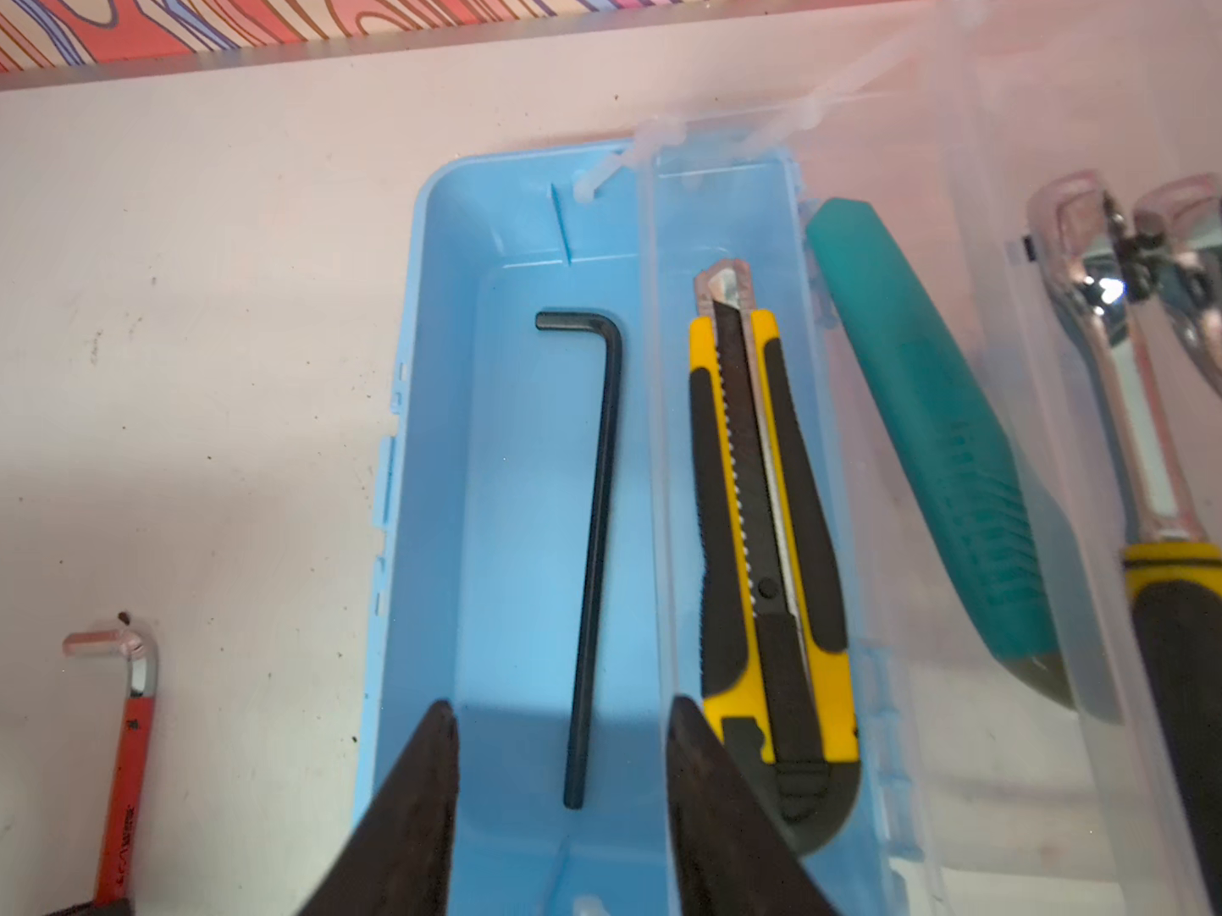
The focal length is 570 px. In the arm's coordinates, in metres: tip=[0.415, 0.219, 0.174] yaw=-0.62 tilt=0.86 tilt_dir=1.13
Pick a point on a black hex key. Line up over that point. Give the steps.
Black hex key: at (601, 516)
Going straight down, the gripper lands at: (620, 676)
Gap right in the picture ≈ -0.005 m
Gap up in the picture ≈ 0.062 m
Picture right, in the arm's axes = (cos(yaw), sin(yaw)) = (cos(-0.62), sin(-0.62)) = (0.814, -0.581)
Picture up, in the arm's axes = (-sin(yaw), cos(yaw)) = (0.581, 0.814)
Move = gap right * picture right + gap up * picture up = -0.005 * (0.814, -0.581) + 0.062 * (0.581, 0.814) = (0.032, 0.053) m
Target = tip + move = (0.415, 0.219) + (0.032, 0.053) = (0.447, 0.272) m
Distance to move = sqrt(0.032^2 + 0.053^2) = 0.062 m
Lined up before the move (within 0.02 m)? 0.062 >= 0.02, so no
